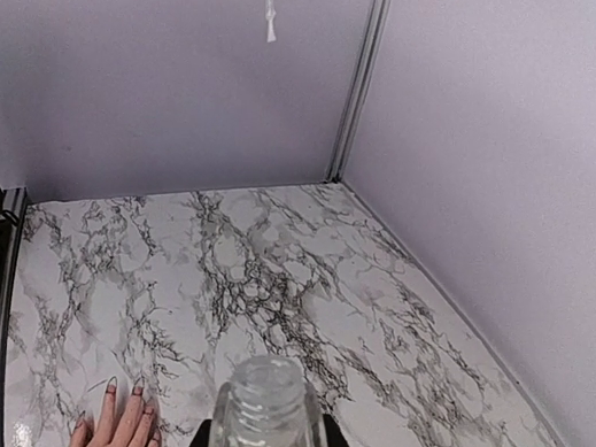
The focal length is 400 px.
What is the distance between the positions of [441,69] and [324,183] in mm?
432

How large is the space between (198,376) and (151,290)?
16.2cm

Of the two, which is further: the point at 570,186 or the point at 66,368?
the point at 570,186

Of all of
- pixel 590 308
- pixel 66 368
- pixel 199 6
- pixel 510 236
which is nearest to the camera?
pixel 66 368

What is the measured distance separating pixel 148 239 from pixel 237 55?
398 mm

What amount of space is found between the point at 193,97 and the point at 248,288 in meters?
0.405

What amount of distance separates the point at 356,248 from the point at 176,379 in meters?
0.427

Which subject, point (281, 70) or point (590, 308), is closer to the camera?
point (590, 308)

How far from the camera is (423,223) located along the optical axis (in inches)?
30.28

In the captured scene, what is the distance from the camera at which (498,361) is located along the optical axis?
0.576 meters

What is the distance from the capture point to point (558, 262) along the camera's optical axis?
1.671 ft

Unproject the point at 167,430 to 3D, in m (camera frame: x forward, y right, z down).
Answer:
(0.382, -0.142, 0.230)

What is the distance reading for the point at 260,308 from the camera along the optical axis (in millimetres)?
570

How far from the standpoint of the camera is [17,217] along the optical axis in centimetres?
60.1

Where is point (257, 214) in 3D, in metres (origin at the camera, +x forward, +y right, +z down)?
(0.771, -0.078, -0.018)

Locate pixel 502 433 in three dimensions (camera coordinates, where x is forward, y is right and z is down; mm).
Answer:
(460, 299, 293)

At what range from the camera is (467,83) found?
2.078 feet

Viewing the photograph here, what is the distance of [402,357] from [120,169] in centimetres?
64.3

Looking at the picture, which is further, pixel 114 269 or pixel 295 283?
pixel 295 283

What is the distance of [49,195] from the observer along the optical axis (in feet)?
2.338

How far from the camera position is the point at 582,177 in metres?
0.466

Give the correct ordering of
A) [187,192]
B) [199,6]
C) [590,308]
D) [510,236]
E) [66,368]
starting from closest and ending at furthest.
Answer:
[66,368] → [590,308] → [510,236] → [199,6] → [187,192]

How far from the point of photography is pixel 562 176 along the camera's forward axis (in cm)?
49.7
